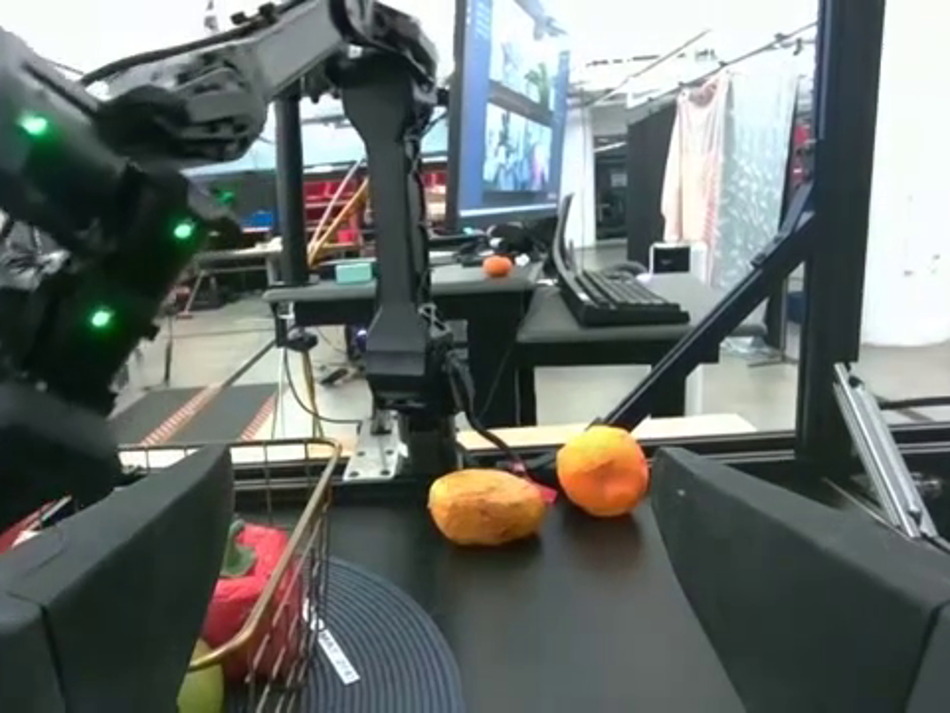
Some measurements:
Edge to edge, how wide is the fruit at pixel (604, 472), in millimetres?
71mm
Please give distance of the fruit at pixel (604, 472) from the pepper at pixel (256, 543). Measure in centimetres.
28.4cm
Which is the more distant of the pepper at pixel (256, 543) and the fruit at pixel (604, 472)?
the fruit
